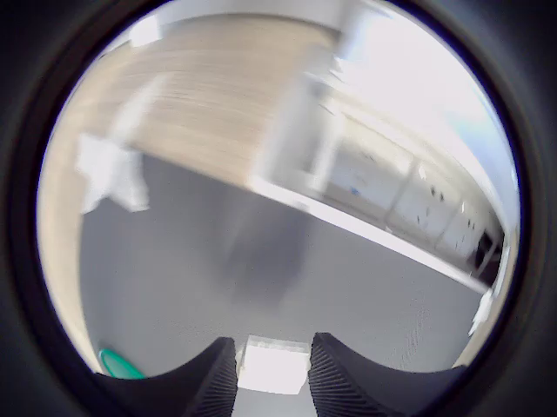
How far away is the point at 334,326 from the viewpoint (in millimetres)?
113

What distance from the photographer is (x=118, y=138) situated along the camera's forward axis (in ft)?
0.365

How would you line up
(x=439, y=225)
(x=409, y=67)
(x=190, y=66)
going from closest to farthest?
1. (x=409, y=67)
2. (x=190, y=66)
3. (x=439, y=225)

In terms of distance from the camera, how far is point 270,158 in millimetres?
114

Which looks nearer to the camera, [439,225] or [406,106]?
[406,106]

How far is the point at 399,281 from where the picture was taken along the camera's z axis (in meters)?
0.116

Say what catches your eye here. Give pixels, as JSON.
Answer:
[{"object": "terminal", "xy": [271, 364]}]

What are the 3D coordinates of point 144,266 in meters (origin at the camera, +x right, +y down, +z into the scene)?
(-0.073, 0.027, 0.109)

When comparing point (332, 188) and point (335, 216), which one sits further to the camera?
point (332, 188)

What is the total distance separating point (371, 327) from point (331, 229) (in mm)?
62

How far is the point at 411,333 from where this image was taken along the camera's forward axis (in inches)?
4.51

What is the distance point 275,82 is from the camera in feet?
0.386

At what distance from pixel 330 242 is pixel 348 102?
0.467ft

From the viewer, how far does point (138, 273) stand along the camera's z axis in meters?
0.108

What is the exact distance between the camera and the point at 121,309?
10.6 cm

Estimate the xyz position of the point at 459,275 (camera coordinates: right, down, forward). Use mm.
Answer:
(129, 44, 117)

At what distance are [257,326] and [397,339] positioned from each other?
0.288 feet

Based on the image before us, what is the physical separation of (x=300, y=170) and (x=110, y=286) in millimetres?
137
